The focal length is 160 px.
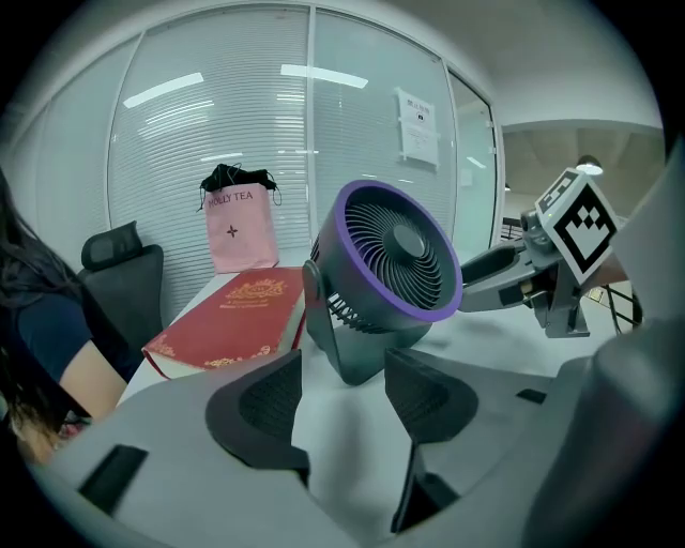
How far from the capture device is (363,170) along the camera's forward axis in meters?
0.76

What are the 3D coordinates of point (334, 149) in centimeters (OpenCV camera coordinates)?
(-3.6, -61.1, 67.5)

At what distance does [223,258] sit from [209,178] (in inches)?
9.84

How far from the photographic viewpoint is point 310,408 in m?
0.12

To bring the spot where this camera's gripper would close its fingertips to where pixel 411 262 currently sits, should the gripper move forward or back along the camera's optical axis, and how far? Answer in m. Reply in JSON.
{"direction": "forward", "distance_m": 0.029}

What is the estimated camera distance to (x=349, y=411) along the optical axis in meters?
0.12

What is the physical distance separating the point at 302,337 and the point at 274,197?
26.12 inches

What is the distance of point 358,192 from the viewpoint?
14.0cm

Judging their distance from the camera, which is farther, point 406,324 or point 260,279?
point 260,279

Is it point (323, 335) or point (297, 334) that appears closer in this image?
point (323, 335)

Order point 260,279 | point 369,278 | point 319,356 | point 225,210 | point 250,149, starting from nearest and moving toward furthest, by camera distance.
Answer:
point 369,278
point 319,356
point 260,279
point 225,210
point 250,149

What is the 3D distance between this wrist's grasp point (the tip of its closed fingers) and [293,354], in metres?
0.04

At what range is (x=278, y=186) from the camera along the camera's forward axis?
2.113 ft

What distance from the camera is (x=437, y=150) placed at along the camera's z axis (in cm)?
85.0

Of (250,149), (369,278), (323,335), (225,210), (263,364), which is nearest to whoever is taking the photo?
(263,364)

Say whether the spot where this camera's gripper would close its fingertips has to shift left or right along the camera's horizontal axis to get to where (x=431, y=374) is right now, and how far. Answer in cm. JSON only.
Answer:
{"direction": "right", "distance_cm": 2.7}

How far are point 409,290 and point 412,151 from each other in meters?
1.08

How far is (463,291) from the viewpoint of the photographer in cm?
15.0

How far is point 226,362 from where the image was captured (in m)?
0.11

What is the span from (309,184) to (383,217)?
0.66 metres

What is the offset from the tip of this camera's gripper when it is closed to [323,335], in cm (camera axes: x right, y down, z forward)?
(-2.5, 0.6, 4.0)

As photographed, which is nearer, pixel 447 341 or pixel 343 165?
pixel 447 341

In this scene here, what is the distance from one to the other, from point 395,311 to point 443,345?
14.8 centimetres

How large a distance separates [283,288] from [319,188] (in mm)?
634

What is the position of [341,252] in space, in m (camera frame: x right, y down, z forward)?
(0.000, -0.014, 0.103)

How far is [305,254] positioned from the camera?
0.66 meters

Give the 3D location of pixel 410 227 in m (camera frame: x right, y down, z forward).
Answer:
(0.079, -0.054, 0.175)
